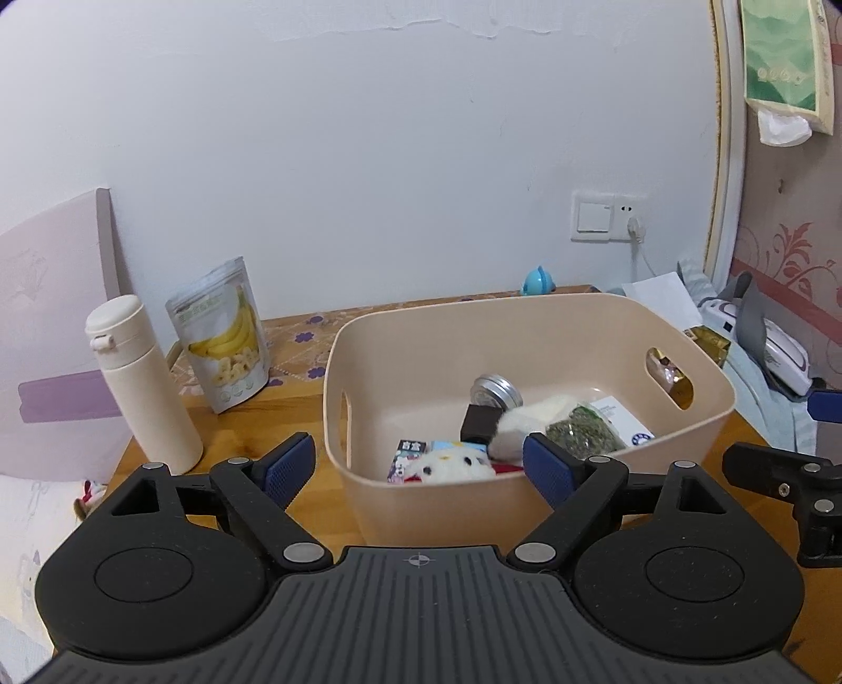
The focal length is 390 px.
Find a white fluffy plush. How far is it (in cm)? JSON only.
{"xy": [457, 464], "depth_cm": 26.5}
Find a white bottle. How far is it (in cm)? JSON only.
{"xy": [130, 357], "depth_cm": 26.5}
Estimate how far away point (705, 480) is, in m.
0.08
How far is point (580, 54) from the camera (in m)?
0.48
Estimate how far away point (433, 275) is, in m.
0.65
